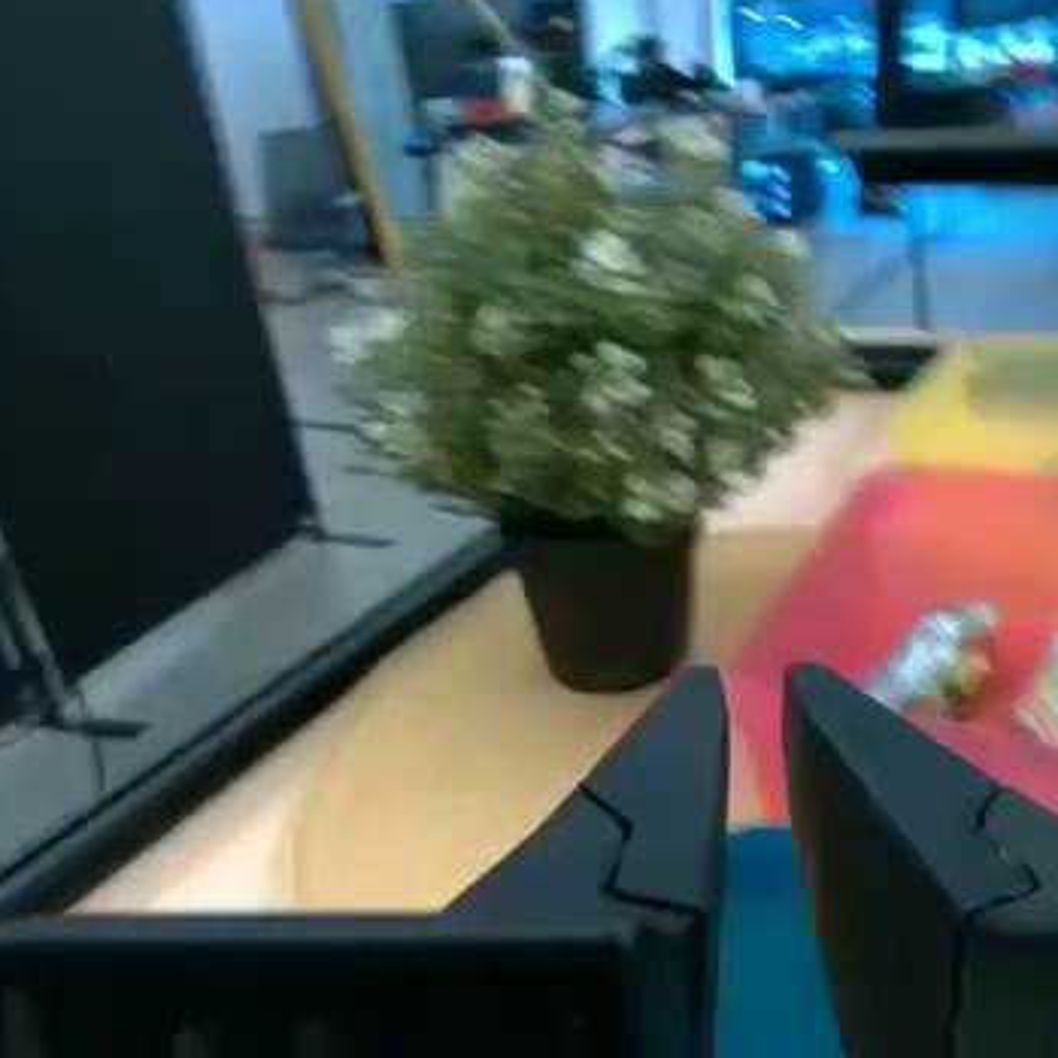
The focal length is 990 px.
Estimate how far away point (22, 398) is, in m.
2.106
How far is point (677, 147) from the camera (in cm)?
36.0
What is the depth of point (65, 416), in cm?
219.6
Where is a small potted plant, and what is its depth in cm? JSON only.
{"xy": [583, 362], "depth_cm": 32.4}
